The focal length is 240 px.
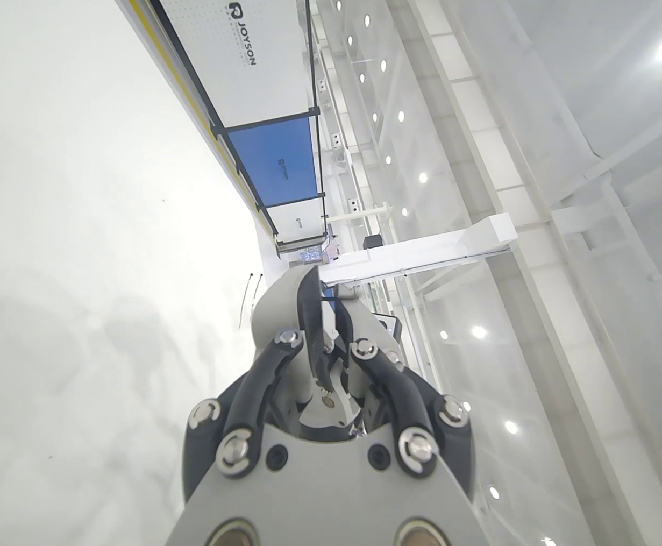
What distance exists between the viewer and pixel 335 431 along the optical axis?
18.9 centimetres

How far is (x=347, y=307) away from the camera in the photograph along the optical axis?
4.42 inches

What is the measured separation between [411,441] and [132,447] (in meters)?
0.228

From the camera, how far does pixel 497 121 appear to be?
2982 millimetres

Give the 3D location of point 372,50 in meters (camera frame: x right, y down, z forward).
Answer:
(0.760, -4.176, 4.490)

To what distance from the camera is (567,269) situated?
2544 mm

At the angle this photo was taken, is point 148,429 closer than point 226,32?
Yes

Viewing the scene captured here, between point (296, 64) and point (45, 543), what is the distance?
6.331 ft

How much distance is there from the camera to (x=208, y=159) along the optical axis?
43.5cm

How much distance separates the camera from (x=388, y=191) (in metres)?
4.788

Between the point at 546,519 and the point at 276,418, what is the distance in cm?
483.3

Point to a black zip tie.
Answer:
[261,275]

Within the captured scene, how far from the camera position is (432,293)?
4.376 meters

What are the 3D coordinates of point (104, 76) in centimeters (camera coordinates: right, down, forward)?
(-20.7, -17.9, 20.9)

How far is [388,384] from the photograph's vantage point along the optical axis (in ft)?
0.251

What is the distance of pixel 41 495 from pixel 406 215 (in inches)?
191.26

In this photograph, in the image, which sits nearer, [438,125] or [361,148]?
[438,125]

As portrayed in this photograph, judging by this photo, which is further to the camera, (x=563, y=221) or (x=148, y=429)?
(x=563, y=221)
